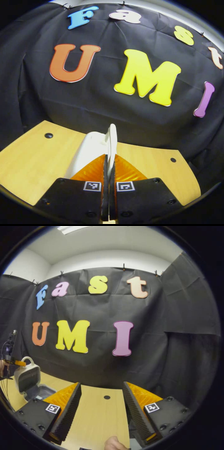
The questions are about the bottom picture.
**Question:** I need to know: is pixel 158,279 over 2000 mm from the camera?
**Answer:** No

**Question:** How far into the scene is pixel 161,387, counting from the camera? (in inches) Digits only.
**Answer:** 29.8

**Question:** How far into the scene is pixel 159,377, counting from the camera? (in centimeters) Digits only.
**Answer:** 78.7

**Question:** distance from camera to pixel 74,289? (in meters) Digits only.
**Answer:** 0.873

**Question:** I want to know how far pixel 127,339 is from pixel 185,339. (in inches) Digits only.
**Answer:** 19.9

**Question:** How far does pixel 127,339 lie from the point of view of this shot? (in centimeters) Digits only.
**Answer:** 77.3

